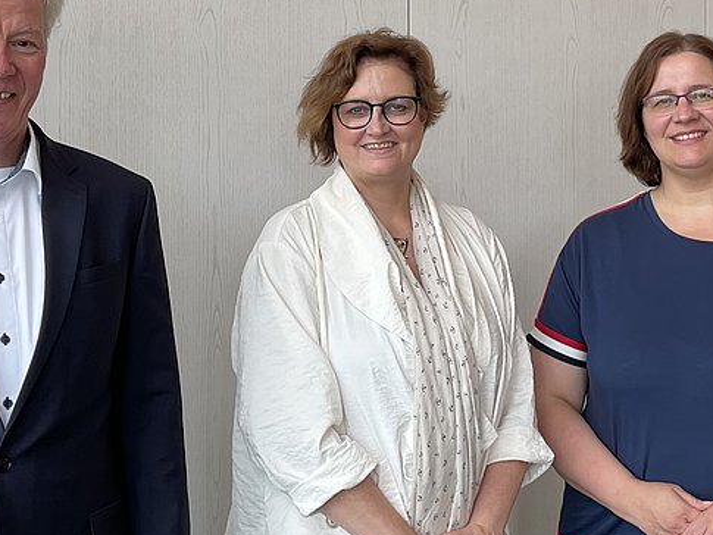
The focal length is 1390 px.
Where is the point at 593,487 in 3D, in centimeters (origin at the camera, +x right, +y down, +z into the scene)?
(42, 39, 241)

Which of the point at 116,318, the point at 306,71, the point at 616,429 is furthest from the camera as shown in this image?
the point at 306,71

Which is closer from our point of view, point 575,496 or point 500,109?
point 575,496

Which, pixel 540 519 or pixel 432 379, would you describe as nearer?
pixel 432 379

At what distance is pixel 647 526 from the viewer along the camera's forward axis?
2.33 meters

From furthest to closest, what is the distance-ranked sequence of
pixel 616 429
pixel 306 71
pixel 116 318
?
pixel 306 71 → pixel 616 429 → pixel 116 318

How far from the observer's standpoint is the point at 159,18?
8.87 feet

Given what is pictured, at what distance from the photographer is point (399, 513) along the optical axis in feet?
7.28

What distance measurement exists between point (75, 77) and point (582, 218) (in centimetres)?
130

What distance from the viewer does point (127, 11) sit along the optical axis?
8.75ft

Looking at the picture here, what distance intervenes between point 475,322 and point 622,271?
0.31 m

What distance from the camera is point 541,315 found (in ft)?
8.64

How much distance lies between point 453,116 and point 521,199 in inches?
10.3

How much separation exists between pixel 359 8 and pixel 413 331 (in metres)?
0.95

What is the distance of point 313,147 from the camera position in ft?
8.02

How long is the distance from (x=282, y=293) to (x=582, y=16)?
54.8 inches

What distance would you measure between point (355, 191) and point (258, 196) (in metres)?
0.52

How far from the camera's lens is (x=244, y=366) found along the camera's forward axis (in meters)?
2.27

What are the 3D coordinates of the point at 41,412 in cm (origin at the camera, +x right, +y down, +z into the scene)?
(-43, 20, 194)

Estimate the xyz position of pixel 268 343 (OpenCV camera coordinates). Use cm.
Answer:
(-14, 12, 222)

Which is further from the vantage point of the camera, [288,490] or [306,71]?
[306,71]

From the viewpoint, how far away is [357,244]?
2.29 meters

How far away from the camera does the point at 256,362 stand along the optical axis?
2.24 metres
